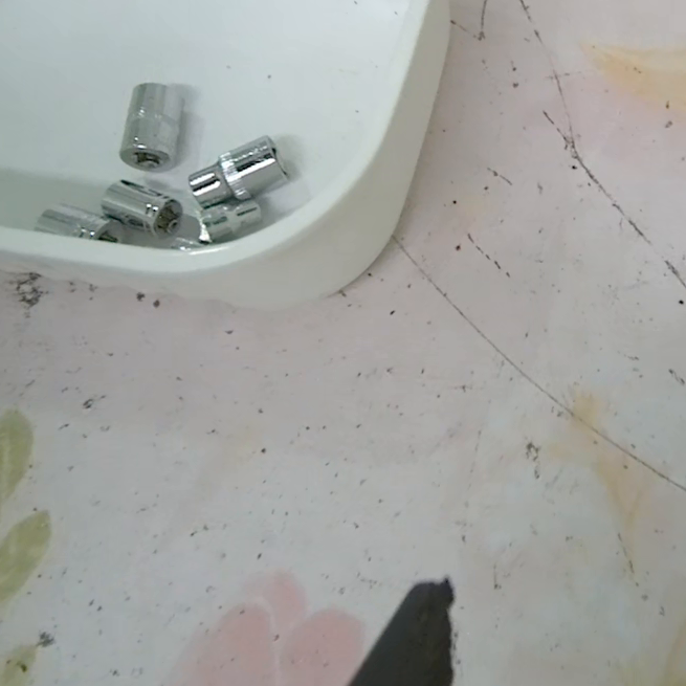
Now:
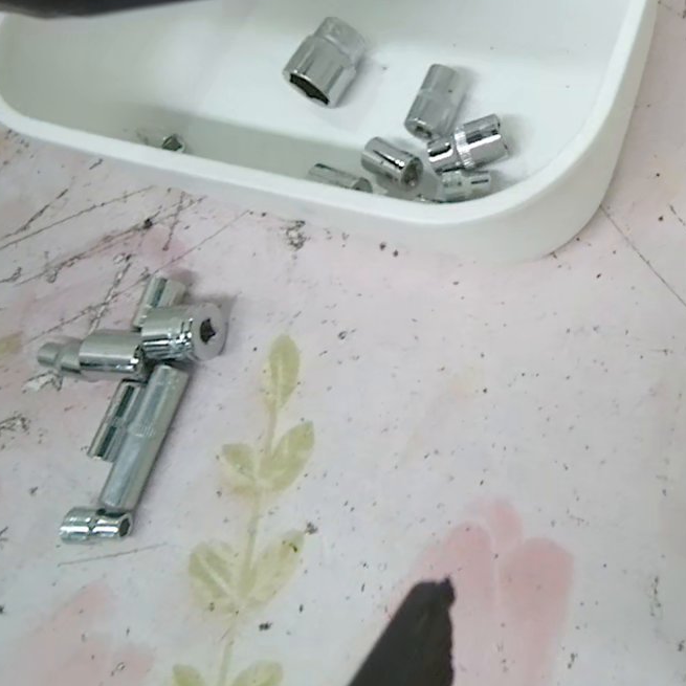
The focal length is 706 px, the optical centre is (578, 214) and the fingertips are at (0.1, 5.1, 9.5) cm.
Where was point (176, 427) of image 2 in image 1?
out of view
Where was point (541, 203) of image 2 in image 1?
[318, 235]
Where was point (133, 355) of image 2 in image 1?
out of view
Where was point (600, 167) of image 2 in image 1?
[387, 195]
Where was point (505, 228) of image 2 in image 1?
[282, 266]
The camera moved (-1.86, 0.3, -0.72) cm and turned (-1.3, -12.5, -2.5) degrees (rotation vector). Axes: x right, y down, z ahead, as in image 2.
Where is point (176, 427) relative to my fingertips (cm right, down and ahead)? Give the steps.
Same point in image 1: out of view, so can't triangulate
Depth by eye ≈ 26.0 cm
Right of the camera ≈ -14.8 cm
Down from the camera ≈ 7.3 cm
From the fingertips = (right, down, depth) - fingertips = (-14.8, 7.3, 26.0) - (0.1, 5.1, 9.5) = (-14.9, 2.2, 16.5) cm
Between the fingers? no
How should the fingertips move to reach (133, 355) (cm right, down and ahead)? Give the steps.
Same point in image 1: out of view, so can't triangulate
Depth by eye ≈ 25.9 cm
Right of the camera ≈ -16.4 cm
Down from the camera ≈ 4.8 cm
From the fingertips = (right, down, depth) - fingertips = (-16.4, 4.8, 25.9) - (0.1, 5.1, 9.5) = (-16.5, -0.3, 16.4) cm
Between the fingers? no
